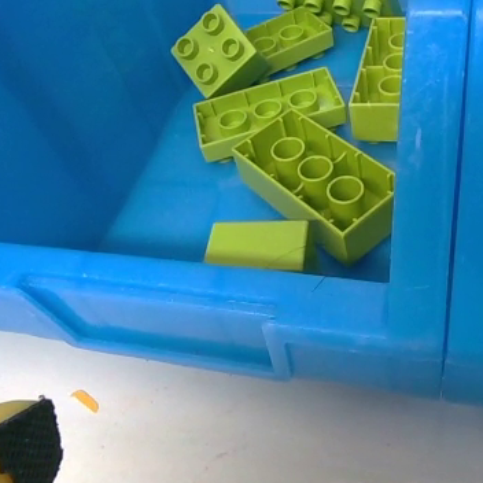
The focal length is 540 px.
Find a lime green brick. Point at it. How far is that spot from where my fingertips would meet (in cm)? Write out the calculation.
Where the fingertips would meet: pixel (319, 431), depth ≈ 9.4 cm
Lime green brick: pixel (227, 118), depth ≈ 23.9 cm
Forward = object depth - fingertip depth = 23.9 - 9.4 = 14.5 cm
Right of the fingertips ≈ -3.9 cm
Down from the fingertips ≈ -8.7 cm
Distance = √(forward² + right² + down²) = √(14.5² + (-3.9)² + (-8.7)²) = 17.4 cm
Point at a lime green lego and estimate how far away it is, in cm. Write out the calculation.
Pixel: (214, 54)
Edges: (194, 28), (243, 87)
Apparent size = √((243 - 194)² + (87 - 28)²) = 77 px
Actual size ≈ 3.6 cm
Distance from the camera = focal length × actual size / apparent size = 540 × 3.6 / 77 = 25.2 cm
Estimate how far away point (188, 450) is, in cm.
16.4
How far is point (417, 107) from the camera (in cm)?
9.7
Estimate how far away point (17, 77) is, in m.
0.172
